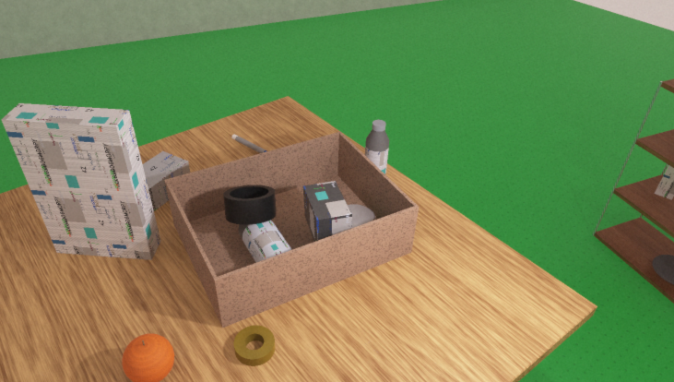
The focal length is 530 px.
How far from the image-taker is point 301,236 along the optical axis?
3.600 ft

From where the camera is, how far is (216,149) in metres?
1.345

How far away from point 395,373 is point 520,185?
6.949 feet

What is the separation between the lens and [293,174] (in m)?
1.198

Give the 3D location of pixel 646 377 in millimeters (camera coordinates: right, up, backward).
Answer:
(1097, -662, -1895)

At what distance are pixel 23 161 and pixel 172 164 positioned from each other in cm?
32.5

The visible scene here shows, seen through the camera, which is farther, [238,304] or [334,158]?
[334,158]

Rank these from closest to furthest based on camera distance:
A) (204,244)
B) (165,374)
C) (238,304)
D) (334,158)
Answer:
(165,374) < (238,304) < (204,244) < (334,158)

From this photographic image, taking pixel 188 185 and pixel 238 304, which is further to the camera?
pixel 188 185

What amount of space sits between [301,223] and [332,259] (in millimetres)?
190

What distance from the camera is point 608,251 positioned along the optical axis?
94.47 inches

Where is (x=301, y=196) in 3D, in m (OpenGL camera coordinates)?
(-0.082, -0.014, -1.200)

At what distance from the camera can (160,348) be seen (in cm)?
80.3

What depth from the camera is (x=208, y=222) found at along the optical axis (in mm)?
1122

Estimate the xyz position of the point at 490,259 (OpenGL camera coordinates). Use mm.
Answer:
(308, -137, -1065)

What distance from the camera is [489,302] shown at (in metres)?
0.979

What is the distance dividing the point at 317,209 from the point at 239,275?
20.1cm

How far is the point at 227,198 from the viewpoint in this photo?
3.282 feet

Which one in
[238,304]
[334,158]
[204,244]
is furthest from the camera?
[334,158]

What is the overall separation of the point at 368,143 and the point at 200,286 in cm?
48.3

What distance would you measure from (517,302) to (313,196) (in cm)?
42.8

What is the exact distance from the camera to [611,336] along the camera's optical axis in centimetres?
203.2
